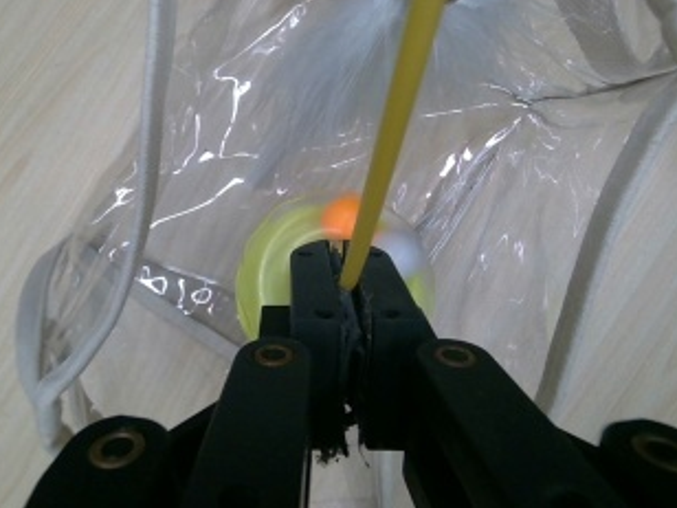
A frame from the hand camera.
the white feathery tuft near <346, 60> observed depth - 308 mm
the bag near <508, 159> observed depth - 314 mm
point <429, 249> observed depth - 310 mm
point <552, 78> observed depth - 318 mm
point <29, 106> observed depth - 304 mm
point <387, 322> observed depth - 85 mm
